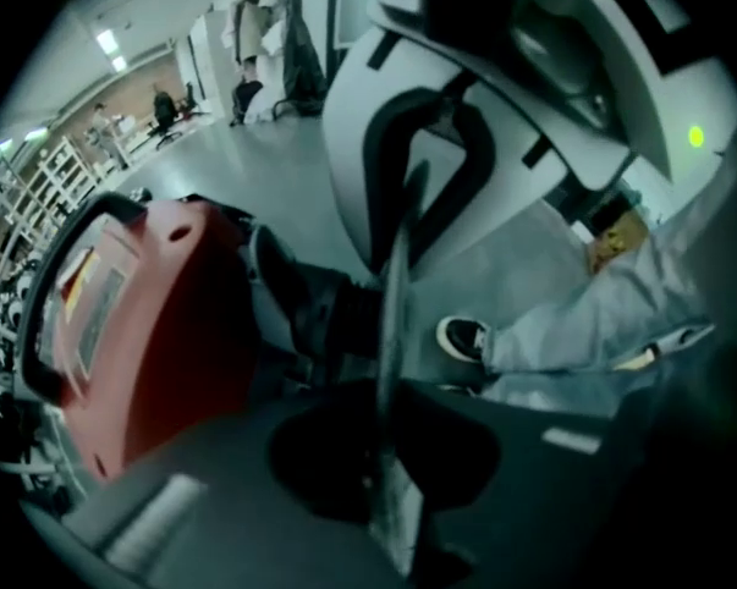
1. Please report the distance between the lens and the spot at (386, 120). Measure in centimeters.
7.5 centimeters
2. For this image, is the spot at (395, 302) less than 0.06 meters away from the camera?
no
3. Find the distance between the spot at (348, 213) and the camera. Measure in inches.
4.3 inches
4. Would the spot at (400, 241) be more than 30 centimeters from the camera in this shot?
no
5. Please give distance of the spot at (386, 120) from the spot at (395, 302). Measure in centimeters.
10.2 centimeters
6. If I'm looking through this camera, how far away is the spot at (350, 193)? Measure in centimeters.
10.3 centimeters
